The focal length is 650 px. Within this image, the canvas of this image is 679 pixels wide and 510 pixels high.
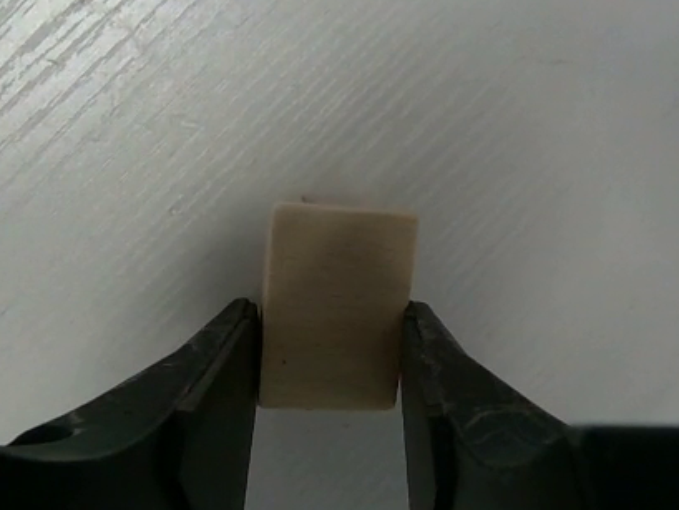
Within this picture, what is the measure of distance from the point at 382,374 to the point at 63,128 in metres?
0.085

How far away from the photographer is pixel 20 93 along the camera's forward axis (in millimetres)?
134

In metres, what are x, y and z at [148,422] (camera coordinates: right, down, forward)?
(-0.023, 0.020, 0.080)

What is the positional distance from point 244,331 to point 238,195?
36 millimetres

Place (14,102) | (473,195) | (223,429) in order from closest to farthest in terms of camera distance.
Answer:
(223,429) < (14,102) < (473,195)

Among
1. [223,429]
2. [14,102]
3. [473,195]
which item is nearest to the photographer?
[223,429]

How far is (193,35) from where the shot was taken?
0.137 m

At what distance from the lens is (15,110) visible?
0.443ft

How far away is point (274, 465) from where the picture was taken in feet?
0.539

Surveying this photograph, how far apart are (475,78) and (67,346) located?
112mm

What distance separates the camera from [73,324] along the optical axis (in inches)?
5.80

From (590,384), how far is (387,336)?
0.234ft

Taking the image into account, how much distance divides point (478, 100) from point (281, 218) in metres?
0.057

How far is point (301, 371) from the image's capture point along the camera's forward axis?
138 mm

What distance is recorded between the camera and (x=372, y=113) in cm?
14.8

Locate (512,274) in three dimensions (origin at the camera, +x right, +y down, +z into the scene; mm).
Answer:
(44, 5, 164)

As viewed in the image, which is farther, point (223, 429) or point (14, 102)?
point (14, 102)

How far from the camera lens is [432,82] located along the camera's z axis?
5.85 inches

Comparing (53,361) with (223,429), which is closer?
(223,429)

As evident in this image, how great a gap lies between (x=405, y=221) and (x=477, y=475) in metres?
0.081

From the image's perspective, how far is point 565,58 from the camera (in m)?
0.153

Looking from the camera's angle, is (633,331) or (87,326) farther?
(633,331)

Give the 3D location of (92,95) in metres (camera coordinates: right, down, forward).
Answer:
(-0.052, -0.033, 0.137)
